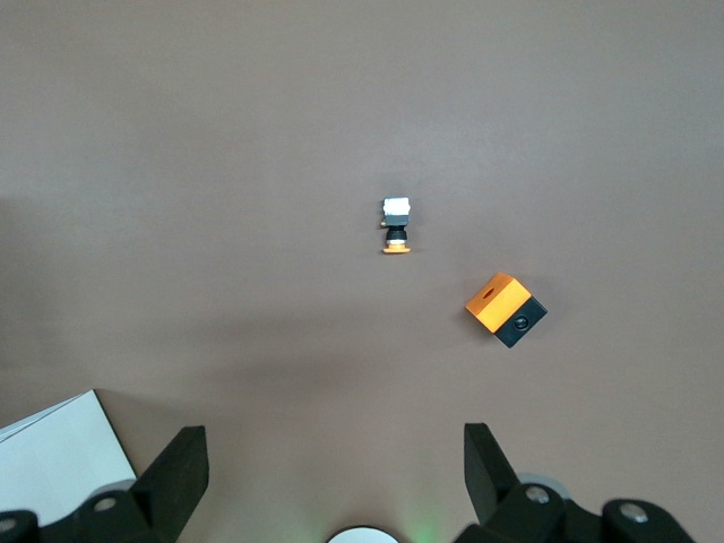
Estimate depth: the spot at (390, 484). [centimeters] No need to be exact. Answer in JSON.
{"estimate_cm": 69}

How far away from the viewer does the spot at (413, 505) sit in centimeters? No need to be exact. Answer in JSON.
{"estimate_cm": 69}

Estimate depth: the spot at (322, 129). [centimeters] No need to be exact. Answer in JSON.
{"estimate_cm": 63}

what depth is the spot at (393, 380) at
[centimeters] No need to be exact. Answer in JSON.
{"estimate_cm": 67}

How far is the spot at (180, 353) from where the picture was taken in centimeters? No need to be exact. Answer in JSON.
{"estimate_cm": 67}

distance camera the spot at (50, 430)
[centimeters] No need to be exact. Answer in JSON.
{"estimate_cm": 57}

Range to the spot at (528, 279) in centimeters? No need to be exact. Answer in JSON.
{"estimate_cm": 64}

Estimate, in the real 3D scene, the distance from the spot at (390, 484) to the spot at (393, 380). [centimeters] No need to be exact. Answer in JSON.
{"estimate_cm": 17}

